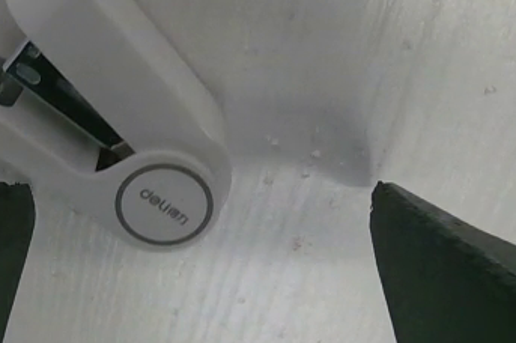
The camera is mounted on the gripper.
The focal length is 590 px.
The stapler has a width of 6.0 centimeters.
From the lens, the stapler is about 13.5 centimeters away.
